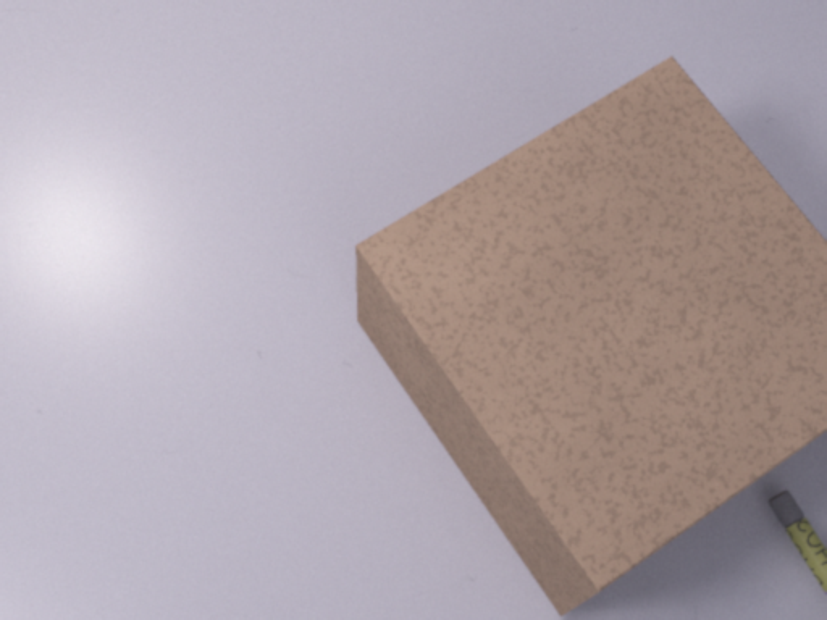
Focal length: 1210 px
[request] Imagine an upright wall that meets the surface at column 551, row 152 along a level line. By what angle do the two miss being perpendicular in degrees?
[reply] approximately 0 degrees
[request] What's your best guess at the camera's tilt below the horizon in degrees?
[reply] approximately 70 degrees
